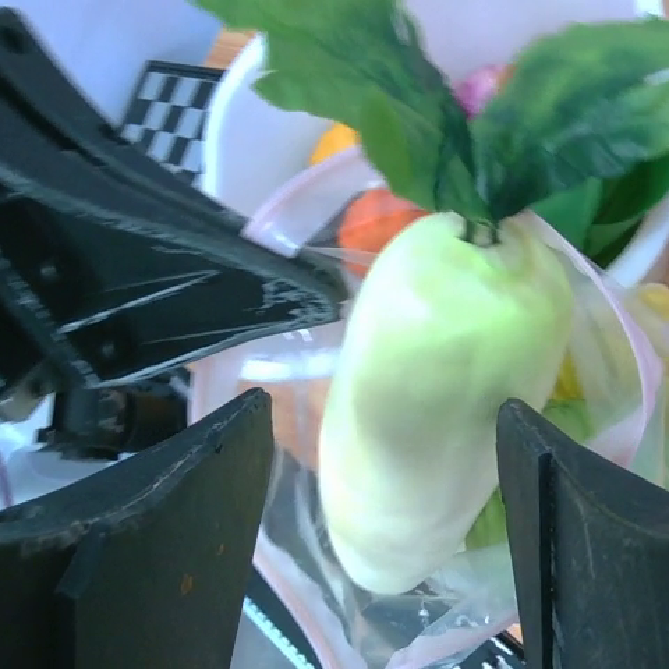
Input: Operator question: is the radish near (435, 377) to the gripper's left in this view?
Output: No
